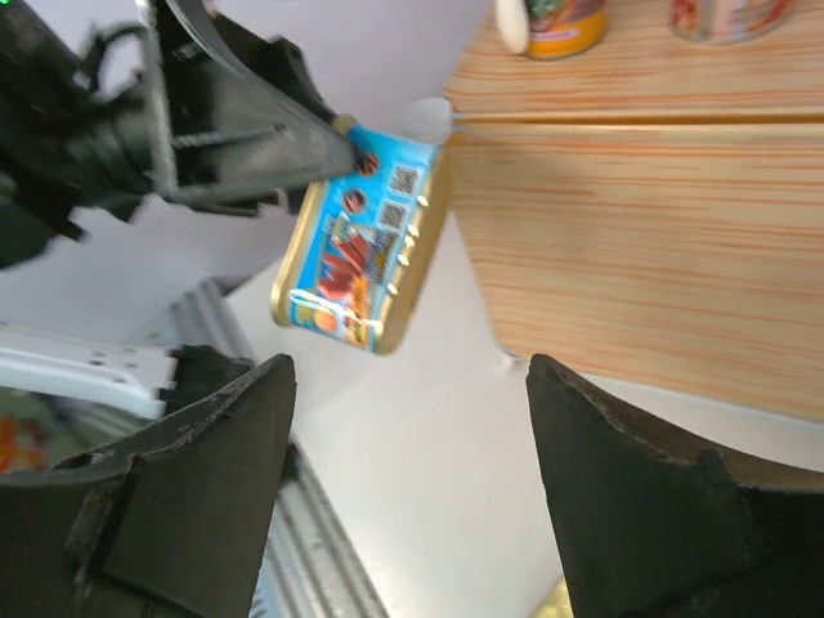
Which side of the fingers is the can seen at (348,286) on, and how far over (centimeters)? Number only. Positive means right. -2.6
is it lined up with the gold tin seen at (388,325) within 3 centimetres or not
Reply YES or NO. NO
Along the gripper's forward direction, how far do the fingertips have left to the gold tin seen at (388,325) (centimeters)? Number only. 4.6
